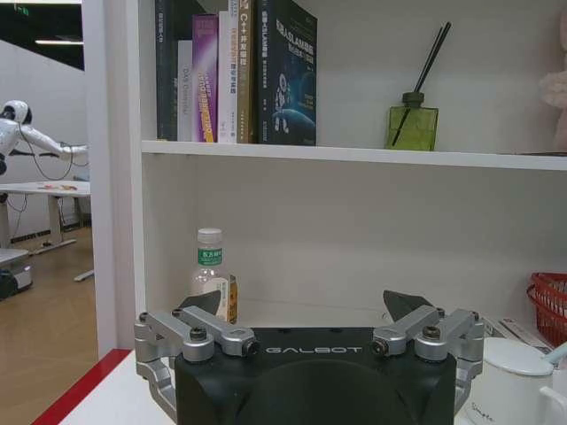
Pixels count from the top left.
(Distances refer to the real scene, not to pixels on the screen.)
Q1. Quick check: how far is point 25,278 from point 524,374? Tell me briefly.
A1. About 322.7 cm.

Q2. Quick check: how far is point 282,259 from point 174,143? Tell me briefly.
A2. About 36.8 cm.

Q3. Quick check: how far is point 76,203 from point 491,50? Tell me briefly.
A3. About 545.7 cm.

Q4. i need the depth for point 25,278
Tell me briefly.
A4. Somewhere near 266.4 cm.

